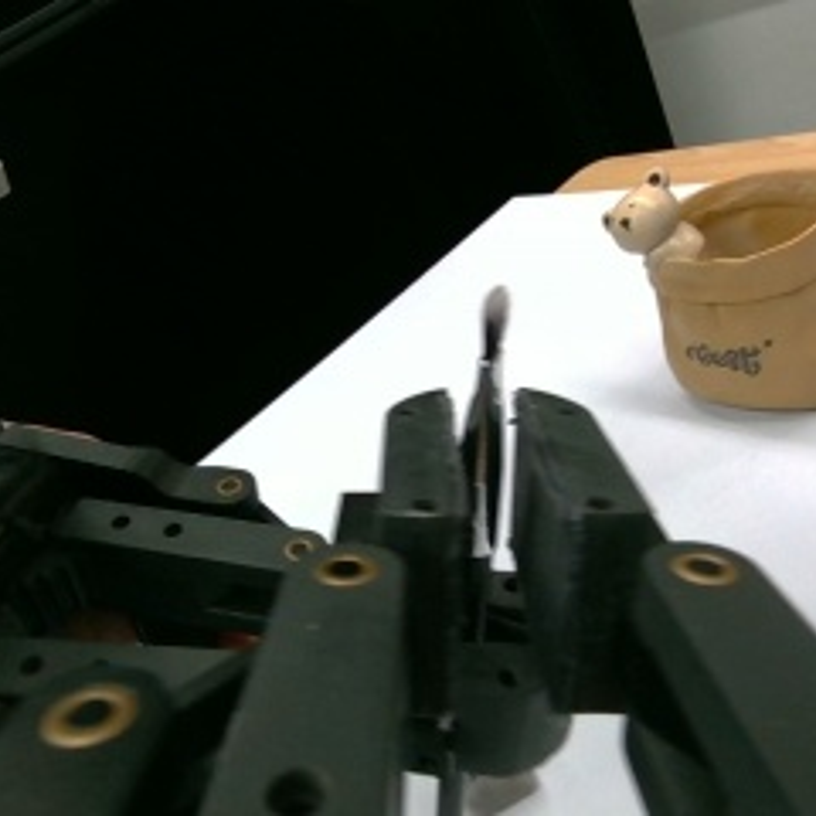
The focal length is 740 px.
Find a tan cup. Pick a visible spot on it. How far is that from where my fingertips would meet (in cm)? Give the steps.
Where the fingertips would meet: pixel (478, 463), depth: about 11.2 cm
Tan cup: pixel (770, 304), depth: about 26.9 cm
Forward = object depth - fingertip depth = 26.9 - 11.2 = 15.7 cm
Right of the fingertips: about 12.0 cm
Down from the fingertips: about -4.7 cm
Total distance = sqrt(forward^2 + right^2 + down^2) = sqrt(15.7^2 + 12.0^2 + (-4.7)^2) = 20.3 cm
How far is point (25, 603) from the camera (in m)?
0.126
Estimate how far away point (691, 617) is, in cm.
6.4
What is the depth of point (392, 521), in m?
0.078
